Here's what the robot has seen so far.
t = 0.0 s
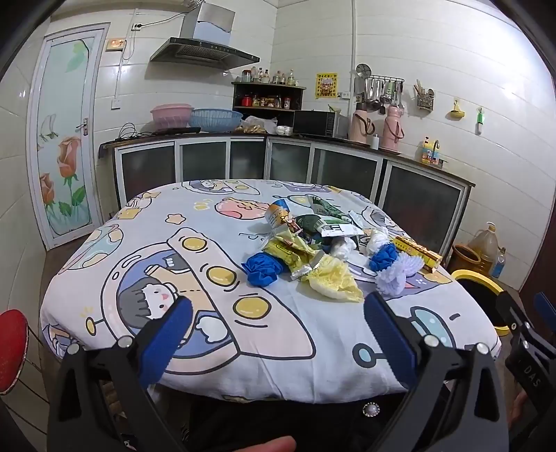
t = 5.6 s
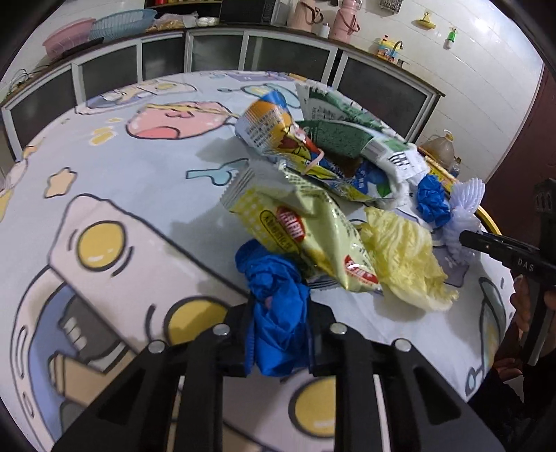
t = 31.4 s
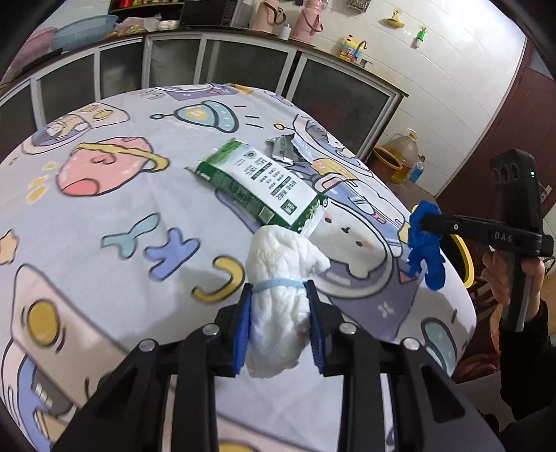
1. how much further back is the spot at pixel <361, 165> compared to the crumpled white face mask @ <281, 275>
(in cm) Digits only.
30
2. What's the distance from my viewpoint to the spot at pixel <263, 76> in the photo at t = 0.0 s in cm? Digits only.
201
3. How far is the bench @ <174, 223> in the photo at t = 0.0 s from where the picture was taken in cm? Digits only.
45
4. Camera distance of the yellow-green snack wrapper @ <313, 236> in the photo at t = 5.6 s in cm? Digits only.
10
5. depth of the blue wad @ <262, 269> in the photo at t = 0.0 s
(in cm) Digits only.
30
